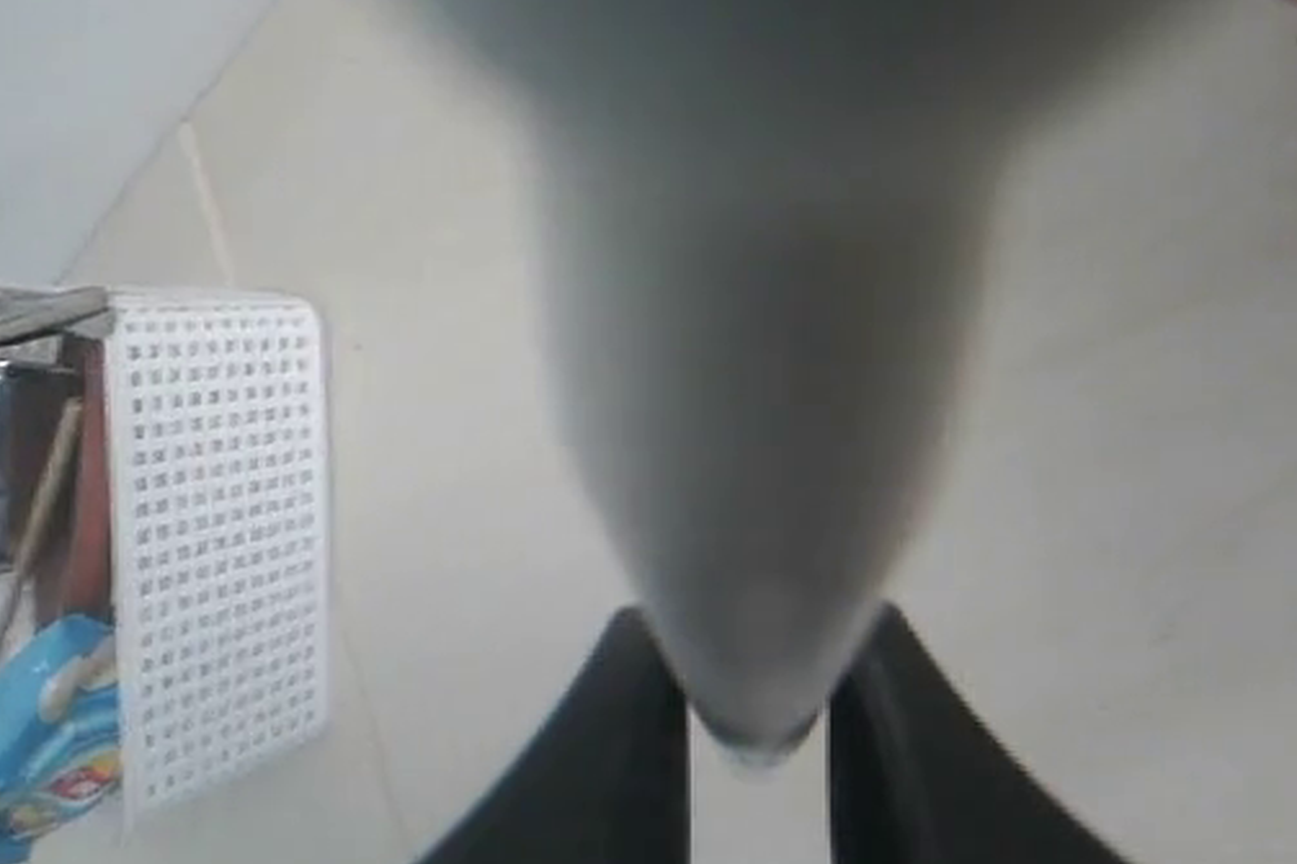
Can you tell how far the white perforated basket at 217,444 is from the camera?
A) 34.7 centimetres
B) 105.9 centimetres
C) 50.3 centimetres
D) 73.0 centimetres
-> C
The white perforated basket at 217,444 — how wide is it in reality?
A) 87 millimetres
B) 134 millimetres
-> A
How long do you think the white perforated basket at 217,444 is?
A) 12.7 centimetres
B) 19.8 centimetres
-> B
